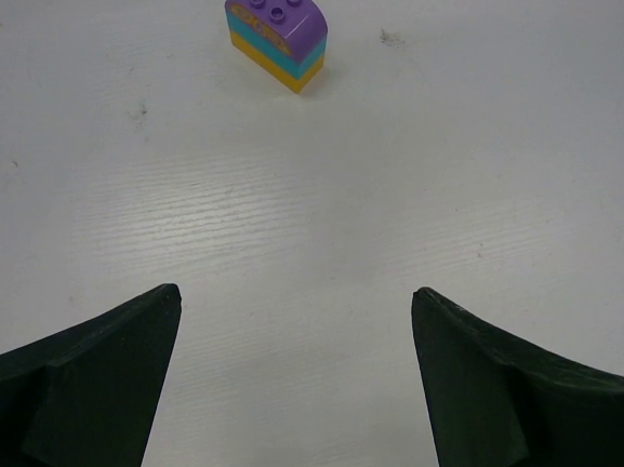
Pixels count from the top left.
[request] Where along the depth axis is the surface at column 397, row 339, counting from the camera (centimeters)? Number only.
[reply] 28.8
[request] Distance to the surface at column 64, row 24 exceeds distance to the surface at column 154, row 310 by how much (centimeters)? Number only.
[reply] 19.0
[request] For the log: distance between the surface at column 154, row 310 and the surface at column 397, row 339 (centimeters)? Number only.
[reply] 20.0
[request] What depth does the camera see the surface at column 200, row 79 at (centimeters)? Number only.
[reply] 31.3
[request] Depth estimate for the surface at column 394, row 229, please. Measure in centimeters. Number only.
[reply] 30.1
